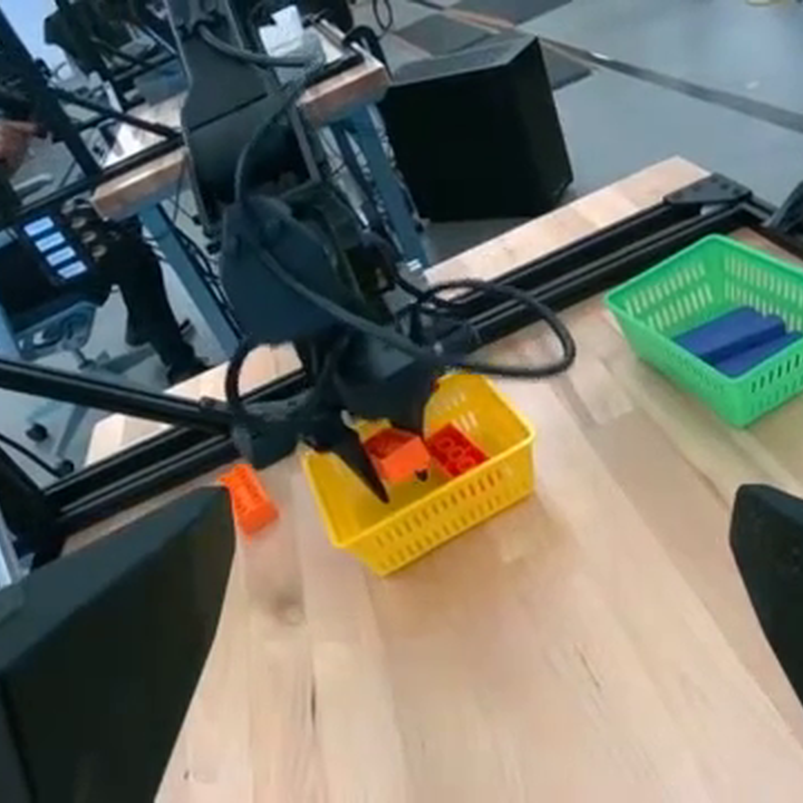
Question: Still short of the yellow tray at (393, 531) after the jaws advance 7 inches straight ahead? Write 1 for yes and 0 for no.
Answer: 1

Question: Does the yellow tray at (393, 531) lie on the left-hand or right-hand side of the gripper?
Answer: For alignment with the yellow tray at (393, 531), the direction of travel is left.

